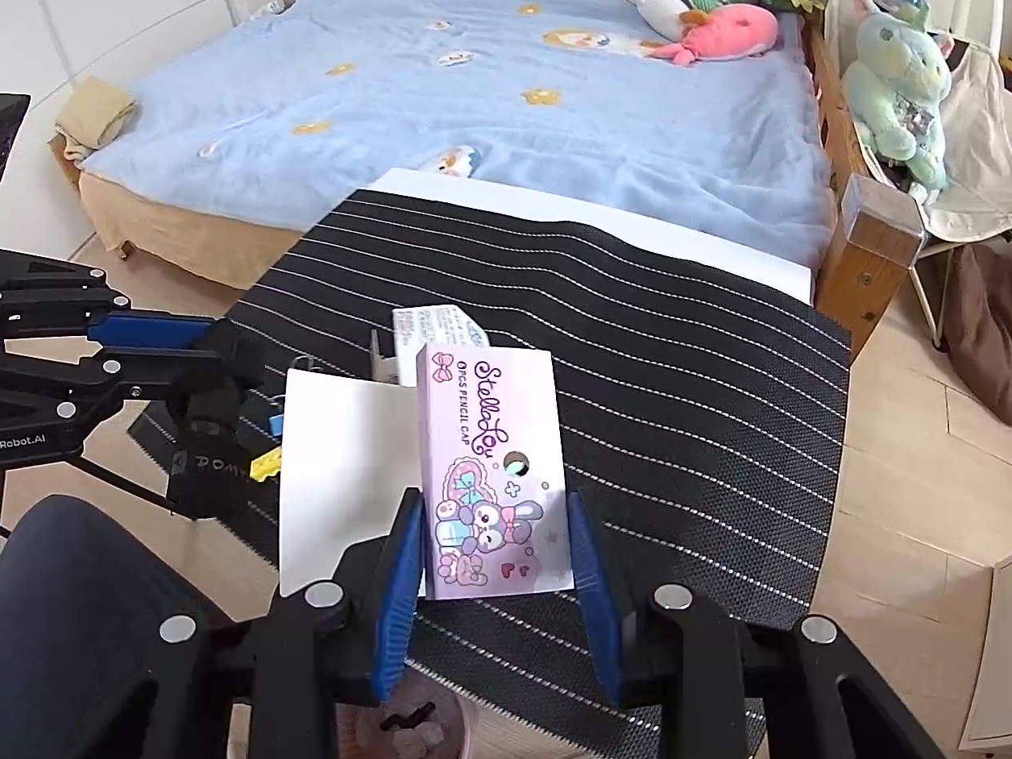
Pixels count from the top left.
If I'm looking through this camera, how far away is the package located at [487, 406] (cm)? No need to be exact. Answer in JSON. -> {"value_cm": 12}
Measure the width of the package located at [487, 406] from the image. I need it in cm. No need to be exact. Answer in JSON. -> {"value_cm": 3}
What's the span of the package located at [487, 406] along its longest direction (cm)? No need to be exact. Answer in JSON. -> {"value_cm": 6}
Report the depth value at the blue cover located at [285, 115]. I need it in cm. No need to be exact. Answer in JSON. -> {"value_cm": 75}
